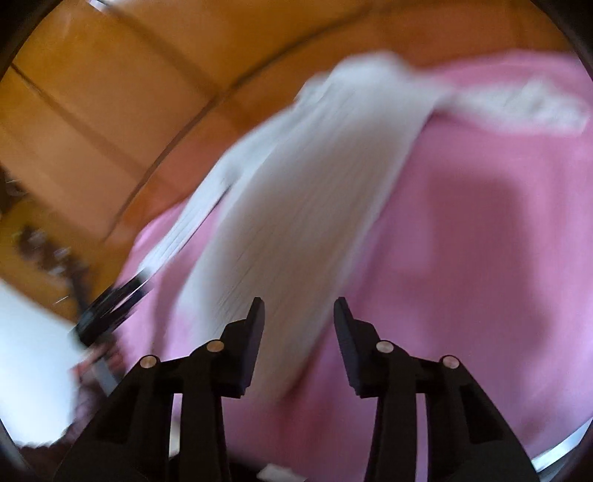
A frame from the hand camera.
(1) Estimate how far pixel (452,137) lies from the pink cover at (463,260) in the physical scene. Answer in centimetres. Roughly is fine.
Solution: 17
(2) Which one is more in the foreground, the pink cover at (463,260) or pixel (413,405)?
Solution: pixel (413,405)
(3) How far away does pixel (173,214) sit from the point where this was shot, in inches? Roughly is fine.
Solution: 28
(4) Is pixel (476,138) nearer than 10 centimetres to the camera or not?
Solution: no
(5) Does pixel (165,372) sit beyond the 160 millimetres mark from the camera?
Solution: no
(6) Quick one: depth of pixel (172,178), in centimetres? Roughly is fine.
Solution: 64
